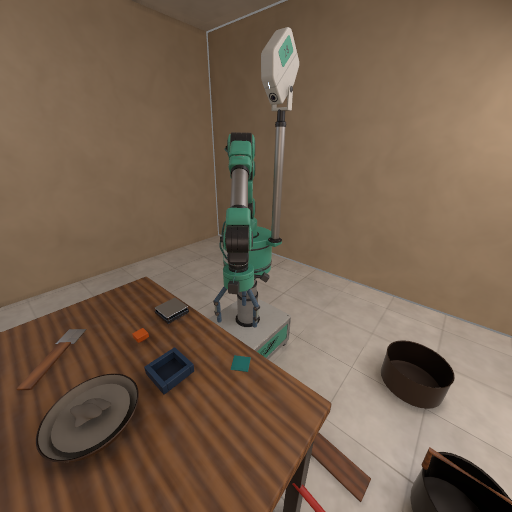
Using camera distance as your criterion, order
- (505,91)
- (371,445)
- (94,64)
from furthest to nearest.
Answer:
(94,64)
(505,91)
(371,445)

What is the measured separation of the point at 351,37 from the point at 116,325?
3147 mm

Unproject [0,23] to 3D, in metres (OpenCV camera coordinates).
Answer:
(-2.149, -1.955, 2.016)

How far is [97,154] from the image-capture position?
2787mm

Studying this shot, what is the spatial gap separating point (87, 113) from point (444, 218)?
384.4cm

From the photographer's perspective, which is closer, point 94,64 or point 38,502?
point 38,502

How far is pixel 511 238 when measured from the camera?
2038 mm

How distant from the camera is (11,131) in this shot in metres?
2.234

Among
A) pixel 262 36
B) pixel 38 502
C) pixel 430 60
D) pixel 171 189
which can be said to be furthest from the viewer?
pixel 171 189

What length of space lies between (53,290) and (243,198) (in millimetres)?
3172

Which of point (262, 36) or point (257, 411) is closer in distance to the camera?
point (257, 411)

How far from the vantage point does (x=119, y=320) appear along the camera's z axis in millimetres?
1182

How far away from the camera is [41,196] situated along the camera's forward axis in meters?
2.522

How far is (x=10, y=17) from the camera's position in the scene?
2046 mm

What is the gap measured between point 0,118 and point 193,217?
2.344 m

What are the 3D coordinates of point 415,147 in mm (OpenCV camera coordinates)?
(1508, -1026, 2266)

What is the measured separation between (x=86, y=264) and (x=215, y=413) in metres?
3.041

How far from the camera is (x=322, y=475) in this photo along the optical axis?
4.194ft

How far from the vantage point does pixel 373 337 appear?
220.0cm

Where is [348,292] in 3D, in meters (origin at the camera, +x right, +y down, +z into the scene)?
(1.106, 0.436, 2.866)

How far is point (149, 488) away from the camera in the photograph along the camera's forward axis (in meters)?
0.610

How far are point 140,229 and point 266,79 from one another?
2.927 m

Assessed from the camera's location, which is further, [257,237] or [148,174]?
[148,174]
